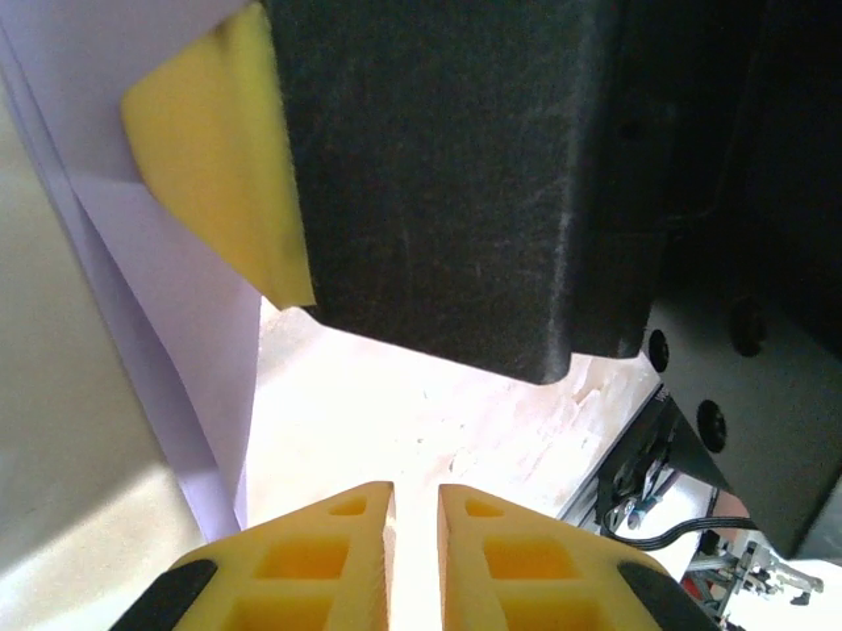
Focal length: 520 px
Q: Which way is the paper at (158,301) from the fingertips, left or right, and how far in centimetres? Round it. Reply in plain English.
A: For the fingers to line up with the paper at (158,301), the hand should shift 4 cm left.
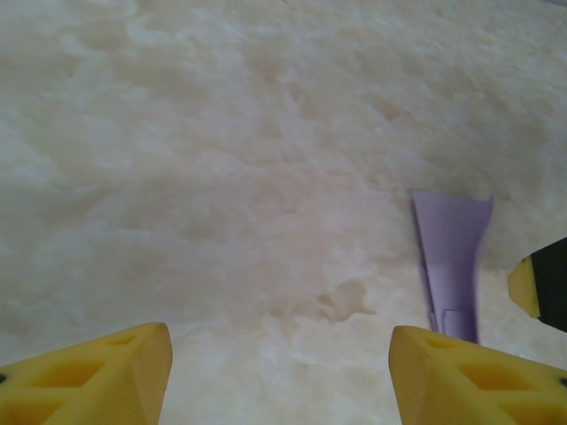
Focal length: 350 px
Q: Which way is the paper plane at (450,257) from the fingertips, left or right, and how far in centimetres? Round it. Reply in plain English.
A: For the fingers to line up with the paper plane at (450,257), the hand should shift 14 cm right.
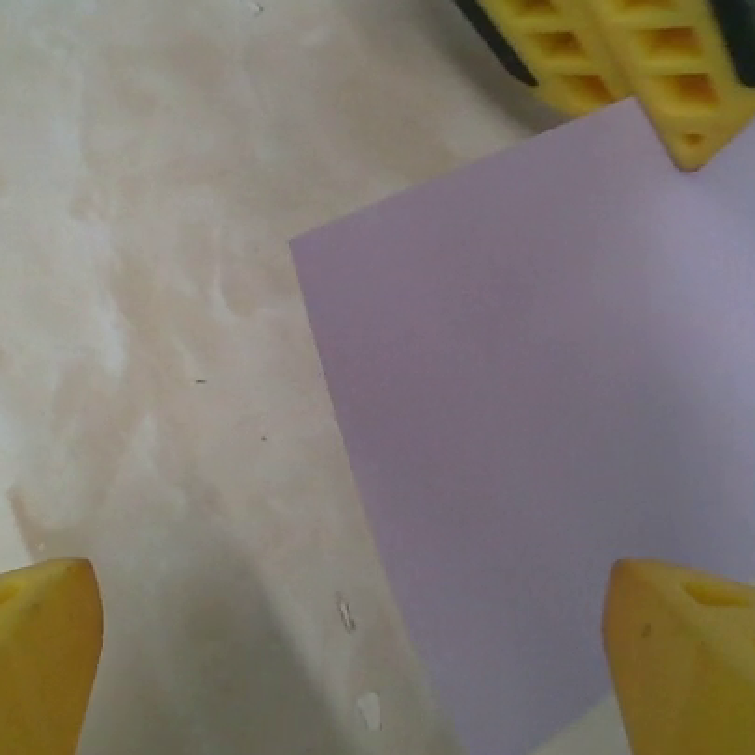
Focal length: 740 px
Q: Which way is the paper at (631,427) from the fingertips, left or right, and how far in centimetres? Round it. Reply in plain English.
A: For the fingers to line up with the paper at (631,427), the hand should shift 5 cm right.
